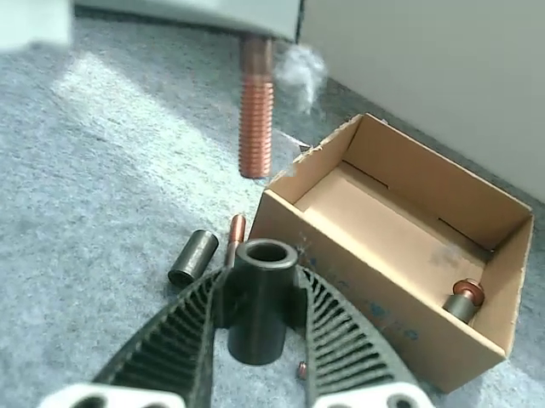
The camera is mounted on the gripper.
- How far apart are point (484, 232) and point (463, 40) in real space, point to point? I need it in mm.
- A straight line from point (484, 232) to point (463, 40) would be 201 mm long.
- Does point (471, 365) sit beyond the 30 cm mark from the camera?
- No.
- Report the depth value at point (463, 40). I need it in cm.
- Point (463, 40) has a depth from the camera of 38.6 cm.
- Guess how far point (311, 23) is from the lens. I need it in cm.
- Along the camera's viewing axis, point (311, 23) is 47.7 cm out.
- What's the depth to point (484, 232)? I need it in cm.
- Along the camera's viewing axis, point (484, 232) is 31.5 cm out.
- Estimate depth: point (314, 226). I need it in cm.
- The range from the camera to point (314, 226) is 21.3 cm.
